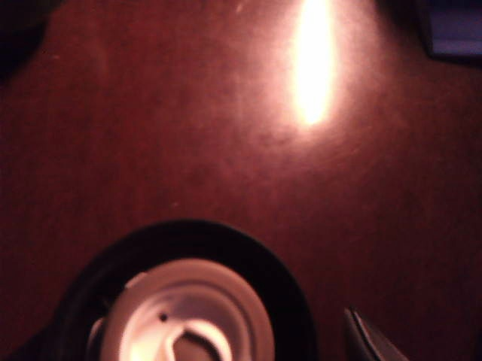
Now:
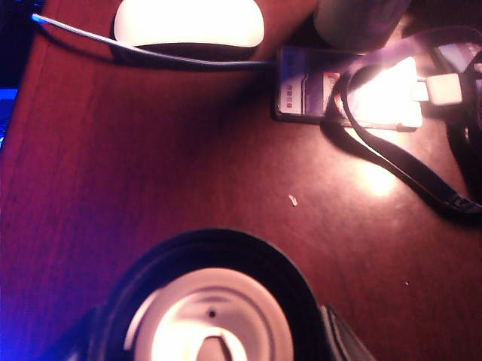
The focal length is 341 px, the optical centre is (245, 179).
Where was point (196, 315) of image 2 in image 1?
moved
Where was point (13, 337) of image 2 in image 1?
out of view
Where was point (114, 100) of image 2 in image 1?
out of view
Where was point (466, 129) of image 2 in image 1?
out of view
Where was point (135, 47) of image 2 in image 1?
out of view
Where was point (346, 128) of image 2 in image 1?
out of view
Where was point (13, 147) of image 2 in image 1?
out of view
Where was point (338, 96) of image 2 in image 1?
out of view
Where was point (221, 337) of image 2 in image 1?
moved
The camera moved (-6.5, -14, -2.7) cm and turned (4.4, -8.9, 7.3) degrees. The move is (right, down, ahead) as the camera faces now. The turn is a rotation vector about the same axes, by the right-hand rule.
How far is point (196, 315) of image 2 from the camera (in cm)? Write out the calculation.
Match in image 1: it moved, so can't triangulate
Estimated depth ≈ 9.2 cm
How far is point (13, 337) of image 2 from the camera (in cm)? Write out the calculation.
Match in image 1: out of view, so can't triangulate
Estimated depth ≈ 18.0 cm
